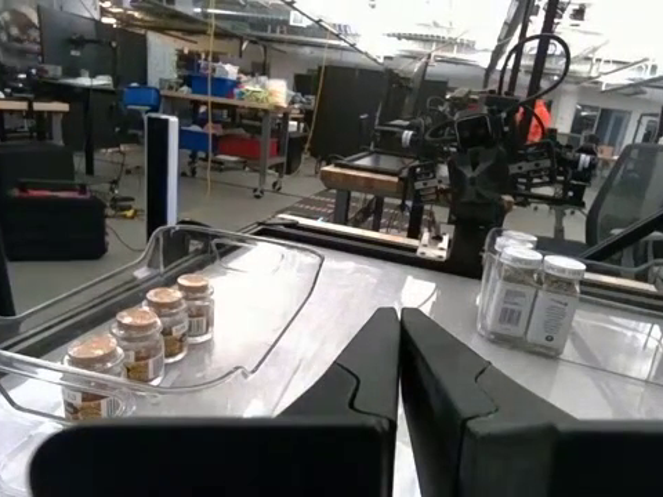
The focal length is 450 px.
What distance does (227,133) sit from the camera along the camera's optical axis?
487.3cm

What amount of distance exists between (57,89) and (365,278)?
4.03 metres

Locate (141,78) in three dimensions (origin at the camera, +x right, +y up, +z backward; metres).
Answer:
(-1.884, 1.699, -4.578)

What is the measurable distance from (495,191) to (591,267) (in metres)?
0.33

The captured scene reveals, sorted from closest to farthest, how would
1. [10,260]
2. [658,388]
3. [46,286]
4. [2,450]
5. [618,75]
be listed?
[2,450] < [658,388] < [46,286] < [10,260] < [618,75]

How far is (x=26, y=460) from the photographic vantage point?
30.4 cm

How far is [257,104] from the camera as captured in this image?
180.48 inches

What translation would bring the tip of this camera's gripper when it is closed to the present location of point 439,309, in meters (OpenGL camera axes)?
(0.130, -0.063, -0.490)

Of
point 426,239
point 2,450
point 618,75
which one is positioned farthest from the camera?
point 618,75

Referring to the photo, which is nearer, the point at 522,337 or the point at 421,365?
the point at 421,365

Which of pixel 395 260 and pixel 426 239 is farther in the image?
pixel 426 239

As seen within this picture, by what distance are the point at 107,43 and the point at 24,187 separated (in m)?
1.95

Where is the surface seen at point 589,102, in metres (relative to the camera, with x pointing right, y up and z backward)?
(2.357, 1.335, -3.932)

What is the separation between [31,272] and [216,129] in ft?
8.77

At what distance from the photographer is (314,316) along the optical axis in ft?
1.79

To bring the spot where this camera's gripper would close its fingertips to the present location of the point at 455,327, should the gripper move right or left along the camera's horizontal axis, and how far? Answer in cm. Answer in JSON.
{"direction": "right", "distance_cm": 13.8}

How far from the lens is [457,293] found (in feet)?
2.17

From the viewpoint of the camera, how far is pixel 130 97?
429.3cm

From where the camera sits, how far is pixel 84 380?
1.027ft

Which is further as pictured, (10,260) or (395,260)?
(10,260)

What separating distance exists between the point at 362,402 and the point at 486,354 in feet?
1.56

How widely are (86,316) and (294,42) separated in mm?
4774

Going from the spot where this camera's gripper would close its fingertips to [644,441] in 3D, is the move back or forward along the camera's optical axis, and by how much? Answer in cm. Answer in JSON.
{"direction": "back", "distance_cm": 7.6}

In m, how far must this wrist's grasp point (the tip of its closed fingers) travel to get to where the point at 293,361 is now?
0.35

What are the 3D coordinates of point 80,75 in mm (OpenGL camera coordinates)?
(-2155, 1495, -3988)

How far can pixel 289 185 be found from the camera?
5200mm

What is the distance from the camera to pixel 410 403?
87mm
